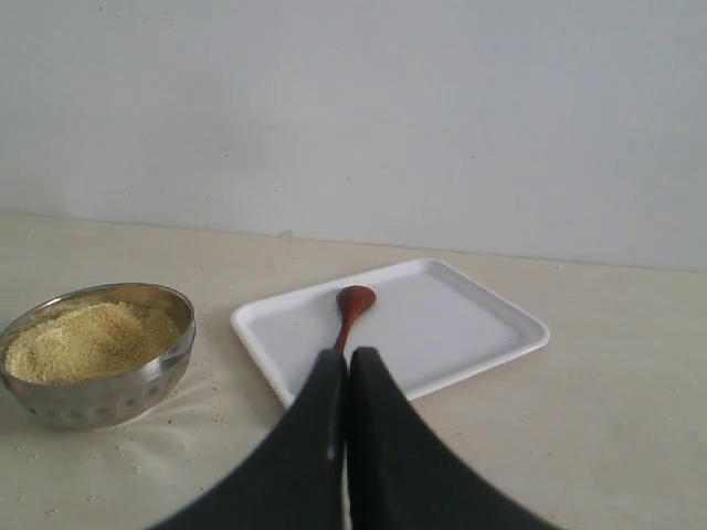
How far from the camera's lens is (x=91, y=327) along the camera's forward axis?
445 mm

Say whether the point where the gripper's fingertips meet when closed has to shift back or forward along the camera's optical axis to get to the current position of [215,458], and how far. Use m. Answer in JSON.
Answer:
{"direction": "forward", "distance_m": 0.262}

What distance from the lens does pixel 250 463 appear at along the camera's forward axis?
0.07 m

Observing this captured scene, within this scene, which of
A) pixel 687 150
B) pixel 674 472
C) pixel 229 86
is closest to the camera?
pixel 674 472

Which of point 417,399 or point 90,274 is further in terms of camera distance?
point 90,274

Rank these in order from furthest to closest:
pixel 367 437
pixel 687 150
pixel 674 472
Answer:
pixel 687 150 > pixel 674 472 > pixel 367 437

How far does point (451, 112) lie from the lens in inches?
24.45

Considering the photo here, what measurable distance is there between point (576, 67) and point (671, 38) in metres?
0.09

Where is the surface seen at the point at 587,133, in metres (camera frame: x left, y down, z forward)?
(-0.259, -0.119, 0.603)

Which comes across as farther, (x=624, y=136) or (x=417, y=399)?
(x=624, y=136)

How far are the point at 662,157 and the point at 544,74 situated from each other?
0.16m

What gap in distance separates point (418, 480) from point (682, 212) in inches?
26.14

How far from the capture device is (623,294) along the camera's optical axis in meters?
0.60

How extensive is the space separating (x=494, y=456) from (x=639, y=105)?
40.8 centimetres

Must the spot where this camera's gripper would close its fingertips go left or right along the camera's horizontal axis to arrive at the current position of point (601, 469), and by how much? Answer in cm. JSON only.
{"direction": "right", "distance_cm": 17.2}

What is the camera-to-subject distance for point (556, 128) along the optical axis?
60.7 centimetres

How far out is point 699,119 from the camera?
0.57 m

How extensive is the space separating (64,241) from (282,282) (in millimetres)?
317

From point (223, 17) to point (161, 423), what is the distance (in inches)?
17.62

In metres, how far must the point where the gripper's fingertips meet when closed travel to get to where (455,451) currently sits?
0.30

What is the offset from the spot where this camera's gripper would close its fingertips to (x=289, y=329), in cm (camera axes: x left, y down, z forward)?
(5.9, 5.3, 40.4)

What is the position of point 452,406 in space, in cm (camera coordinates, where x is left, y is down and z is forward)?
(-8.0, 13.1, 43.2)

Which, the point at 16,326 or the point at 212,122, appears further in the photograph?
the point at 212,122

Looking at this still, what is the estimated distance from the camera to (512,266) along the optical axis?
2.153ft

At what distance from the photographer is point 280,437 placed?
0.263ft

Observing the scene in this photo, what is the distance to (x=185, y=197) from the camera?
740mm

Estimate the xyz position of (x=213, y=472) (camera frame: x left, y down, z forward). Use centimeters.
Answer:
(9.3, 15.7, 37.2)
